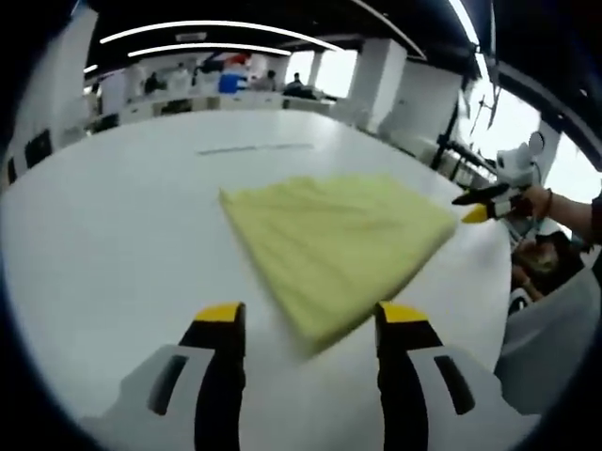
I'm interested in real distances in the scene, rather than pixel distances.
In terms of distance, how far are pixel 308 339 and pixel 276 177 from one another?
0.251 m

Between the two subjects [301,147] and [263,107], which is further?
[263,107]

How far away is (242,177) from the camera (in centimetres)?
29.5

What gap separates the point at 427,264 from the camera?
216 mm

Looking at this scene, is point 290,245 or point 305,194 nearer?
point 290,245

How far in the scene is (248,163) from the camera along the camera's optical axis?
33.8 cm

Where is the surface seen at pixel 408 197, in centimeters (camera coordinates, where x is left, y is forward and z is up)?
(-19.4, 35.3, 4.6)

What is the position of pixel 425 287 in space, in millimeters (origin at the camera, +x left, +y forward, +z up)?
(-129, 185, -73)

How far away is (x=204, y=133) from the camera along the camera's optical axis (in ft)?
1.489

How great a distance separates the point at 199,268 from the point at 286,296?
0.081m

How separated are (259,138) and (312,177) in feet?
0.763

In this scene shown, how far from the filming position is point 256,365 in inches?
4.12

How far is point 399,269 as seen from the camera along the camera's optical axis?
7.91 inches

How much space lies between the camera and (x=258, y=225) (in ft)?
0.695

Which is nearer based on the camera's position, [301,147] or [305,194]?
[305,194]

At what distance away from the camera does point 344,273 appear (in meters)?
0.183

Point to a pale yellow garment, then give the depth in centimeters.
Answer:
(339, 244), 21.2 centimeters

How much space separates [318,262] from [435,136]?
4.796 metres

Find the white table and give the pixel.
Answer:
[122,244]
